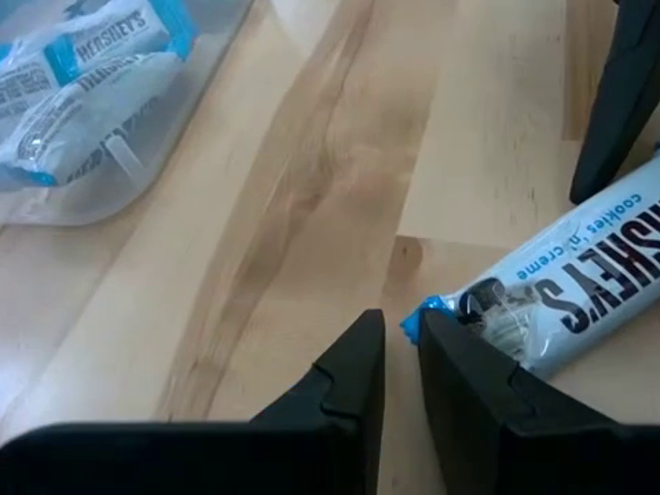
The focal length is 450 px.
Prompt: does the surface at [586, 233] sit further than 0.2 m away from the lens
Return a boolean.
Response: False

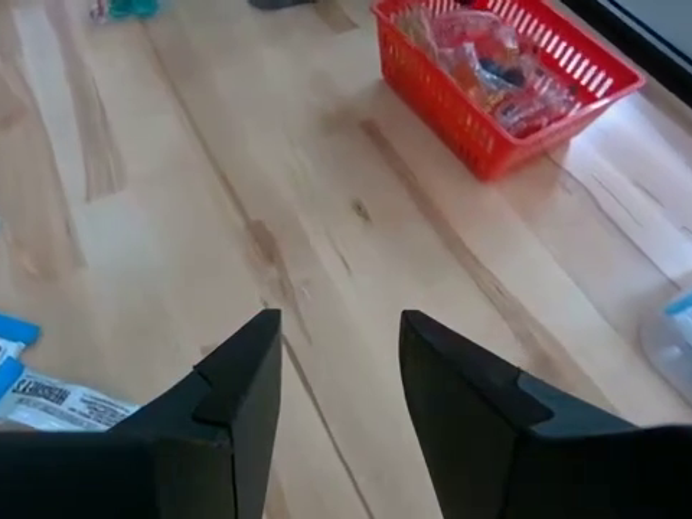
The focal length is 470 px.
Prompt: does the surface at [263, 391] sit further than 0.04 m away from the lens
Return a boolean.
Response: True

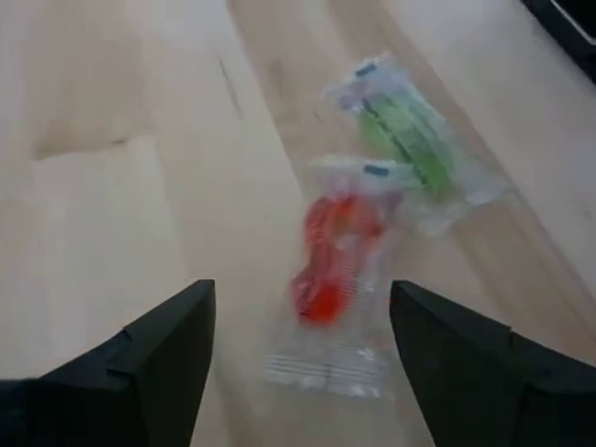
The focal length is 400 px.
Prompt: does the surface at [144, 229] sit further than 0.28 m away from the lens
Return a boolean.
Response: False

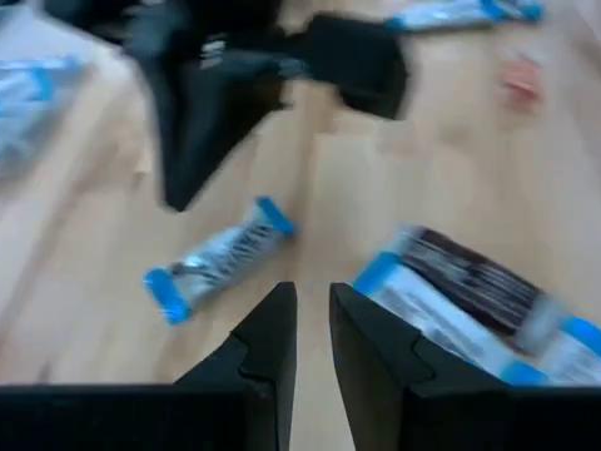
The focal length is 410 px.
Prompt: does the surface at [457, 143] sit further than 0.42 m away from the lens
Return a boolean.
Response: False

